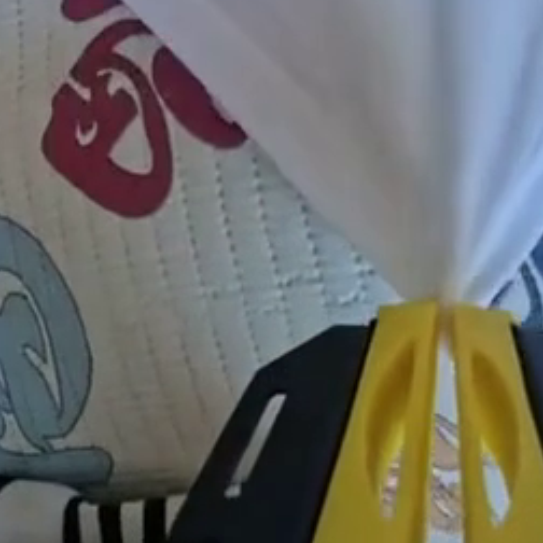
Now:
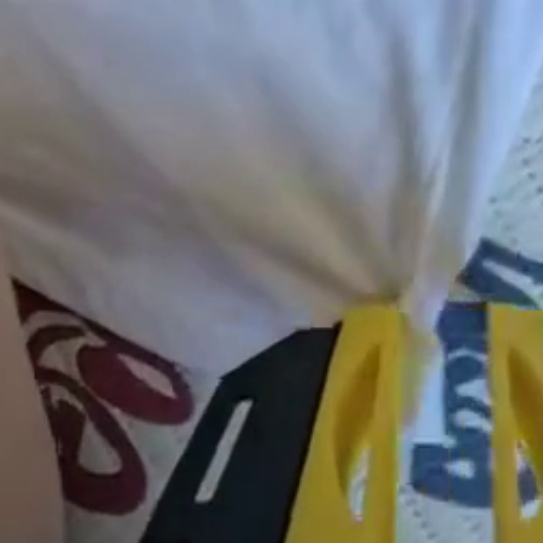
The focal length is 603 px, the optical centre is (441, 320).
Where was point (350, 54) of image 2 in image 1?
out of view
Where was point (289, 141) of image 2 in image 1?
out of view
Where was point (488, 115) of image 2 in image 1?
out of view
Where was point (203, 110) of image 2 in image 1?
out of view
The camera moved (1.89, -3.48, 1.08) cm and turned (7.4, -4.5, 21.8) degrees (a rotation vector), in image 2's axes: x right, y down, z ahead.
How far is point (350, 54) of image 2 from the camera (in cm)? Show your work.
In image 1: out of view, so can't triangulate
Estimated depth ≈ 15.9 cm
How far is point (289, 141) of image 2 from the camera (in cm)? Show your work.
In image 1: out of view, so can't triangulate
Estimated depth ≈ 16.3 cm
